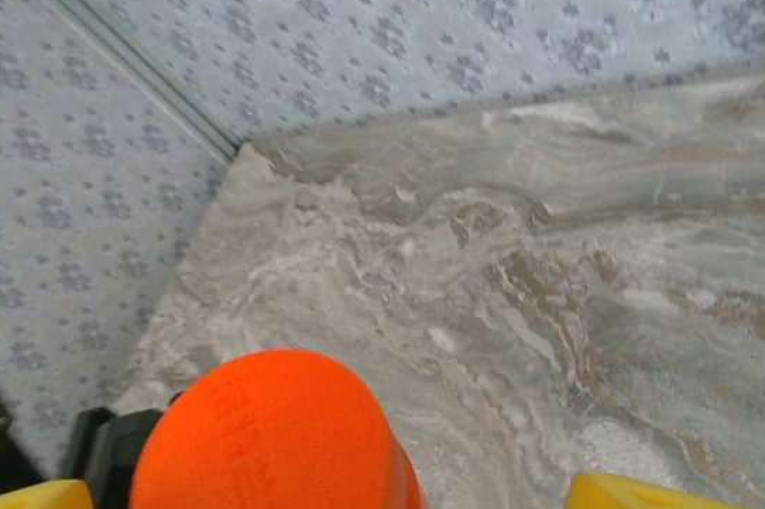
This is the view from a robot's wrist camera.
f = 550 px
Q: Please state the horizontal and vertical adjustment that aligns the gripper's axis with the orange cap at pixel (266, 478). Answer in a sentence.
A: Correction is 1.1cm to the left and 0.0cm up.
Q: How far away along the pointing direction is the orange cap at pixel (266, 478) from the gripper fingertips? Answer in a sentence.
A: It's 0.5cm.
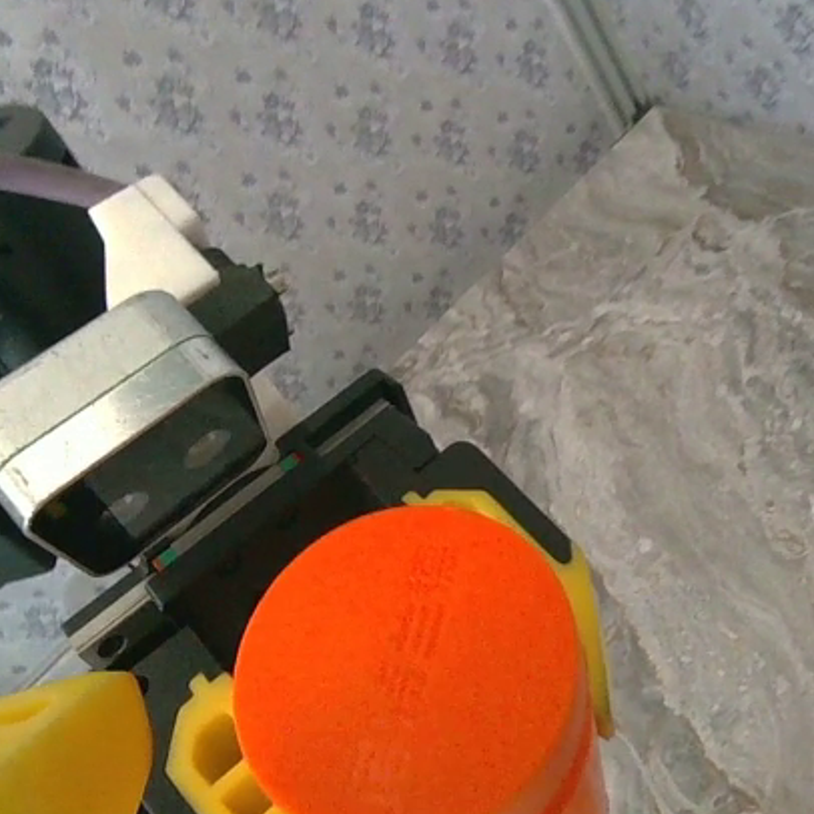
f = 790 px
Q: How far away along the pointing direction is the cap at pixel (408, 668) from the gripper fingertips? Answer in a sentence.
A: It's 1.3cm.
